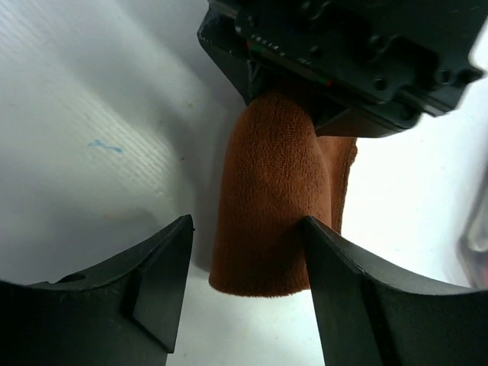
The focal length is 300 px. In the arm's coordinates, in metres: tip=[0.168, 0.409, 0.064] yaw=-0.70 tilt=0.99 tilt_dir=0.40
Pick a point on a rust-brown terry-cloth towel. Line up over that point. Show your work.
Rust-brown terry-cloth towel: at (285, 173)
Where the gripper would land: (247, 223)
Gap right in the picture ~ 0.012 m
Gap up in the picture ~ 0.026 m
Picture right, in the arm's axes = (cos(yaw), sin(yaw)) = (cos(-0.70), sin(-0.70)) = (0.765, -0.644)
Picture up, in the arm's axes = (-sin(yaw), cos(yaw)) = (0.644, 0.765)
Move = gap right * picture right + gap up * picture up = 0.012 * (0.765, -0.644) + 0.026 * (0.644, 0.765) = (0.026, 0.012) m
Target = tip + move = (0.168, 0.409) + (0.026, 0.012) = (0.194, 0.421) m
Length of the move = sqrt(0.026**2 + 0.012**2) = 0.029 m
Lined up before moving (within 0.02 m)? 0.029 >= 0.02, so no
